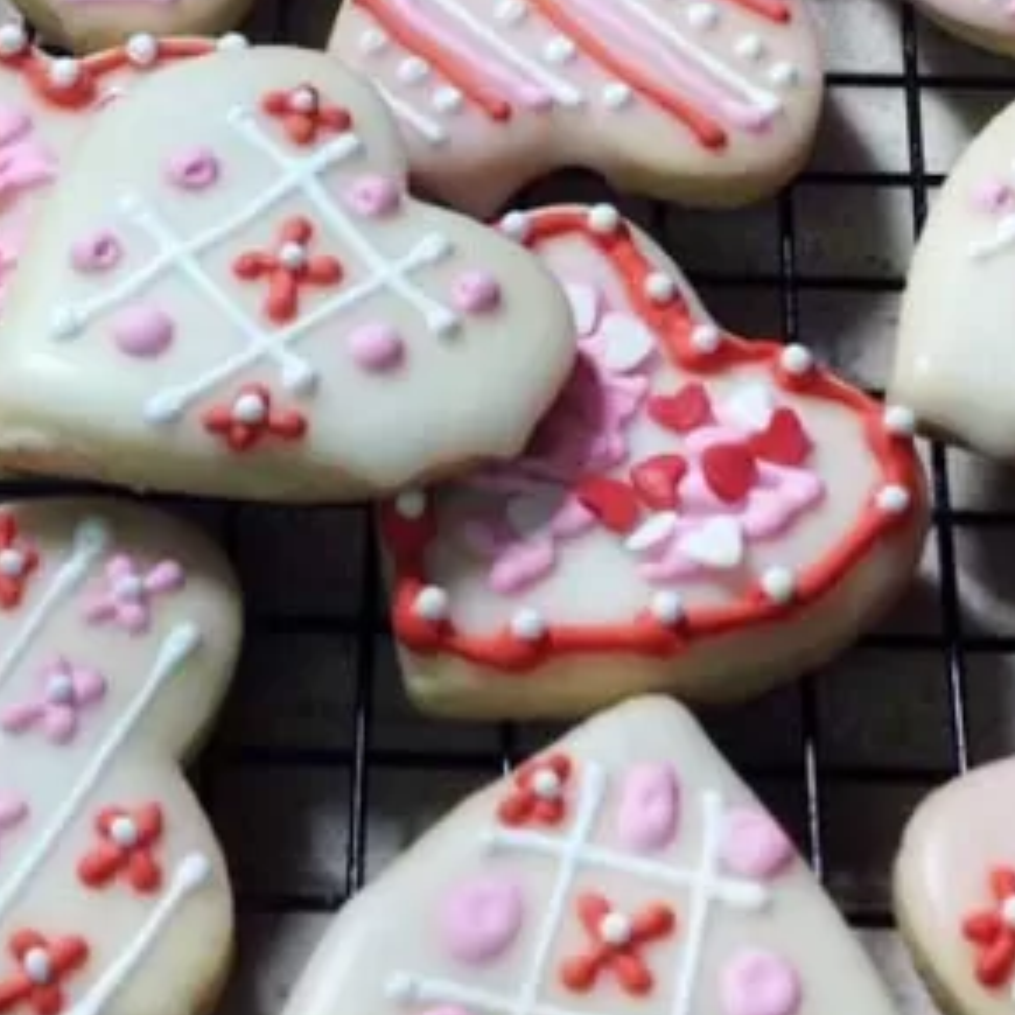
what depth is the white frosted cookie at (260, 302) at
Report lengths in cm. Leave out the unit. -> 46
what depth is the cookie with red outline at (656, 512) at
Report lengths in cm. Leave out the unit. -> 47
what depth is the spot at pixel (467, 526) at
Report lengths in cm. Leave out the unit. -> 46
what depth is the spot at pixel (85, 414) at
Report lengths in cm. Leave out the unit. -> 45
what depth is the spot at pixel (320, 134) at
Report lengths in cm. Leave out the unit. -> 48
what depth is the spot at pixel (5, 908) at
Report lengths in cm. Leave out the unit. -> 44
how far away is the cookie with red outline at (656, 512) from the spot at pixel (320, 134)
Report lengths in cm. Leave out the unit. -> 6
